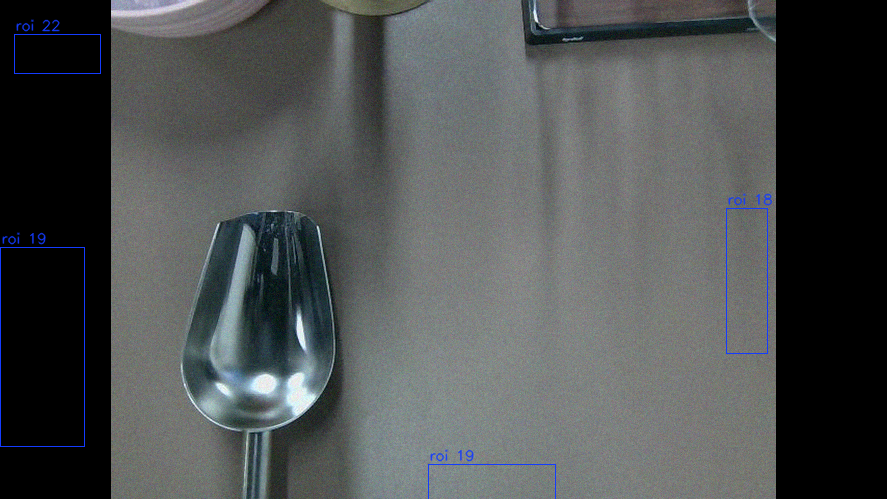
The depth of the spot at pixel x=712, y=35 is 372 millimeters.
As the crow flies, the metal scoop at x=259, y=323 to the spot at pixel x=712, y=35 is 399 millimeters.
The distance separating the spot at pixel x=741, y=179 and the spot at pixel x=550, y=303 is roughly 177 millimeters.
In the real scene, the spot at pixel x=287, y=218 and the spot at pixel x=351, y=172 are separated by 57 millimeters, point to point.
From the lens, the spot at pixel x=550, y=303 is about 361 millimeters away.
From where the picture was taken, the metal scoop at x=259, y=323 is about 320 millimeters away.
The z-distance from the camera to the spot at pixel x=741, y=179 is 370 millimeters.
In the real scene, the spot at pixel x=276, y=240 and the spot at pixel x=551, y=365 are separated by 219 millimeters, point to point.
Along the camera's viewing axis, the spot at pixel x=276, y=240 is 334 millimeters out.
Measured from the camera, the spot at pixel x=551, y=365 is 359 millimeters away.
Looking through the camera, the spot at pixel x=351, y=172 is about 355 millimeters away.
